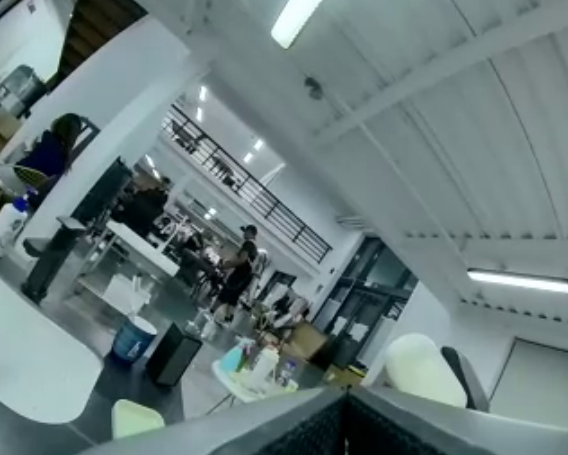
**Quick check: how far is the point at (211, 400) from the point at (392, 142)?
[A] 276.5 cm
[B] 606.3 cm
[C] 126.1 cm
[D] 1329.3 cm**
[A]

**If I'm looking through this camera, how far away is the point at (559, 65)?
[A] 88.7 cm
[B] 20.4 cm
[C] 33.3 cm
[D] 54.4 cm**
[A]

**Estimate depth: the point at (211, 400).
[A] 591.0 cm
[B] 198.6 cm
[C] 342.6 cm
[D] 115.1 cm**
[B]

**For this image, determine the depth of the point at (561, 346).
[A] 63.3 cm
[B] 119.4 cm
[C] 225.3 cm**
[C]

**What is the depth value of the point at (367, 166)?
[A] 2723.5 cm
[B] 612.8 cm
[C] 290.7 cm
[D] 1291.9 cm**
[C]

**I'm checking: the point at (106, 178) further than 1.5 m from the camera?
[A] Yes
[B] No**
[A]

